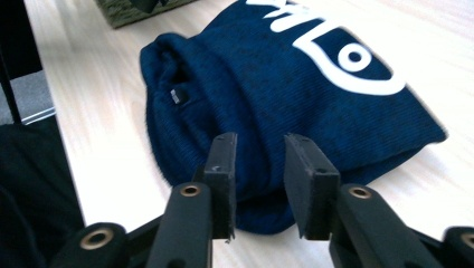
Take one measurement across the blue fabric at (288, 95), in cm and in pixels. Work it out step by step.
Real size ≈ 16.9 cm
Endpoints: (160, 167), (368, 51)
Size in pixels = √((368 − 160)² + (167 − 51)²) = 238 px
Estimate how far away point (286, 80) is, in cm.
15.1
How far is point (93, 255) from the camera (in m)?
0.05
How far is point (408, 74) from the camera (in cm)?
23.1
